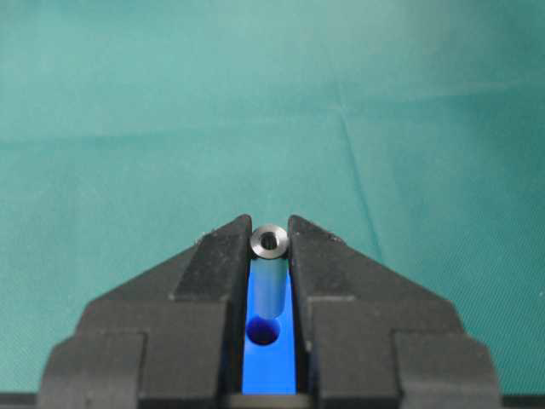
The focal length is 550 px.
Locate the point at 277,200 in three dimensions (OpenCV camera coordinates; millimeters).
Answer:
(5, -7, 316)

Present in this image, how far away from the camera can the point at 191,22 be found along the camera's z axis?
0.404m

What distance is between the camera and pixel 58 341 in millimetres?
266

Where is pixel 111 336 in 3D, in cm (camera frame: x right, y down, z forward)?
(-2.3, 1.8, 8.2)

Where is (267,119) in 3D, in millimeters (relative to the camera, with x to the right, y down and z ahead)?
(-1, -59, 351)

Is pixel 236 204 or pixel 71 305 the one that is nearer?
pixel 71 305

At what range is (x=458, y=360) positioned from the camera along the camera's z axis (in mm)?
80

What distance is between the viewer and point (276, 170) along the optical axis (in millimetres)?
328

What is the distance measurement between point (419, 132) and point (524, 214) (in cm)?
8.0

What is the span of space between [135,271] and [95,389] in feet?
0.706

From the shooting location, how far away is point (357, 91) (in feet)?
1.204

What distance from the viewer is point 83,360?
0.259 feet

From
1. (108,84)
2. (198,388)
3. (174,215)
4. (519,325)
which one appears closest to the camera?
(198,388)

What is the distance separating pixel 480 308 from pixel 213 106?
0.200 meters

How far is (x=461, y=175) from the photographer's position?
12.94 inches

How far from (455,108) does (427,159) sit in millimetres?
50

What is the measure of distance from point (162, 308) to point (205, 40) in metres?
0.333

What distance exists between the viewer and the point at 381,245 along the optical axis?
30.0 cm

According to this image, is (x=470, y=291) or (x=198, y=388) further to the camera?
(x=470, y=291)

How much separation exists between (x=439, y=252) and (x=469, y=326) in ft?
0.141

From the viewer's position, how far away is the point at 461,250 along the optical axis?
29.9 centimetres

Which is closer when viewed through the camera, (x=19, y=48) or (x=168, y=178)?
(x=168, y=178)

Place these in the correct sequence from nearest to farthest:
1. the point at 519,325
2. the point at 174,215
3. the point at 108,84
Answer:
1. the point at 519,325
2. the point at 174,215
3. the point at 108,84
